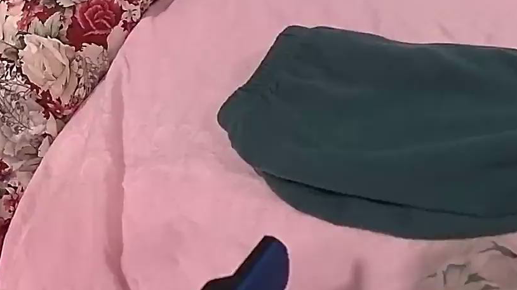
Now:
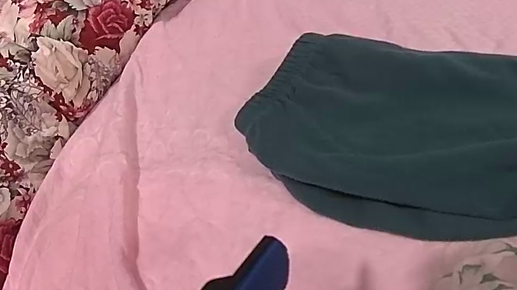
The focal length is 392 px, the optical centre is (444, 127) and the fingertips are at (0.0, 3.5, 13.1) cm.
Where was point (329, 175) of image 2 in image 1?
[312, 171]
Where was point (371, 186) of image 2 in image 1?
[356, 183]
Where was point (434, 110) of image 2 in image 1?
[420, 103]
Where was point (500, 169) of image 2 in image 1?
[486, 165]
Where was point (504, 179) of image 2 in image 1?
[491, 175]
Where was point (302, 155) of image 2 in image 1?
[285, 151]
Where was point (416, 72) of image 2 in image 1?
[403, 65]
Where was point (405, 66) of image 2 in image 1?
[392, 58]
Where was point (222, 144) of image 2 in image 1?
[206, 140]
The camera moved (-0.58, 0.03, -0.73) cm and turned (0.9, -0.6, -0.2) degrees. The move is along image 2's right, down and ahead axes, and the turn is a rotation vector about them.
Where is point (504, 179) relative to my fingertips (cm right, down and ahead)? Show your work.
In image 1: (491, 175)
Lens distortion: small
With the camera's turn undone = (491, 175) rotated by (-0.9, 0.6, 0.2) degrees = (495, 182)
Shift in x = 495 − 504 = -9 px, too small to triangulate
Depth by eye ≈ 21.2 cm
Right of the camera = (x − centre x) × depth / focal length = (504 − 444) × 21.2 / 392 = 3.2 cm
Down from the camera = (y − centre y) × depth / focal length = (179 − 127) × 21.2 / 392 = 2.8 cm
Offset = (right, down, depth) − fingertips = (3.2, 2.8, 21.2) − (0.0, 3.5, 13.1) = (3.2, -0.7, 8.1) cm
Would the fingertips close on that exact spot? no
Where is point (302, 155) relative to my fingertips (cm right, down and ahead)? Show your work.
In image 1: (285, 151)
Lens distortion: too large to triangulate
Depth by eye ≈ 22.6 cm
Right of the camera ≈ -8.6 cm
Down from the camera ≈ 1.7 cm
Offset = (right, down, depth) − fingertips = (-8.6, 1.7, 22.6) − (0.0, 3.5, 13.1) = (-8.6, -1.8, 9.5) cm
Would the fingertips close on that exact spot? no
